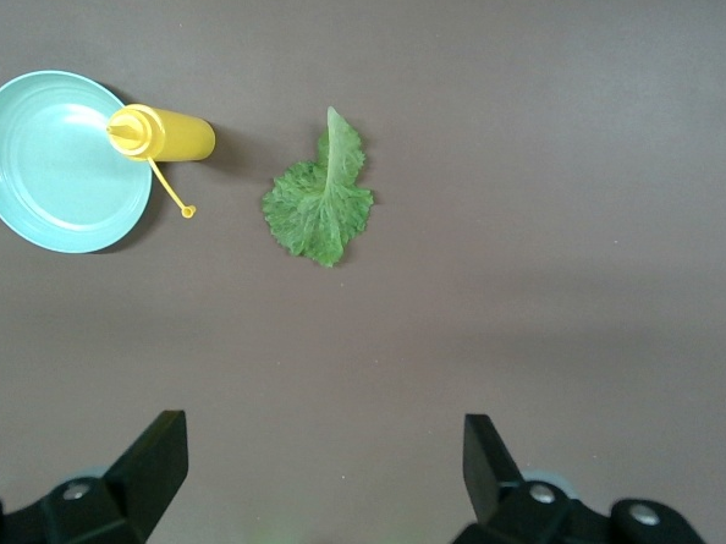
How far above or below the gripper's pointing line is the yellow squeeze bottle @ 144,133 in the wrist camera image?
up: 13.1 cm

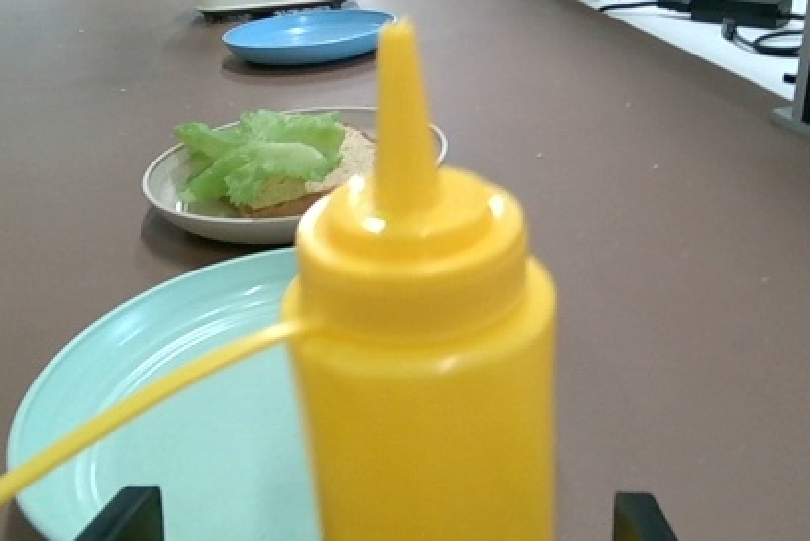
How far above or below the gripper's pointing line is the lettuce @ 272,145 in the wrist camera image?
up: 7.5 cm

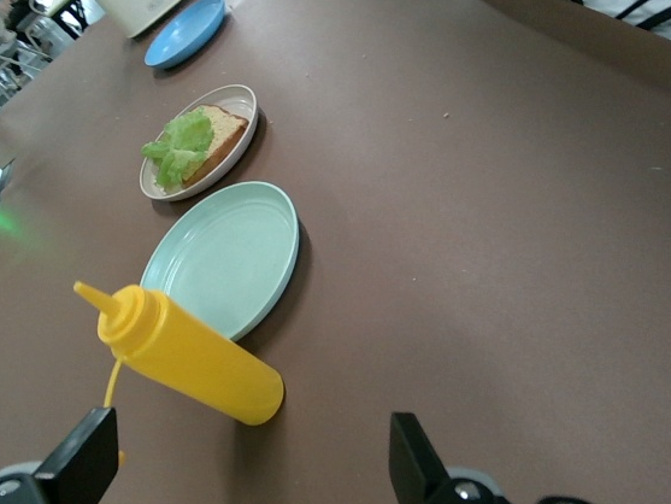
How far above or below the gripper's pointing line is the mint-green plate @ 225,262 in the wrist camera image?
up: 1.2 cm

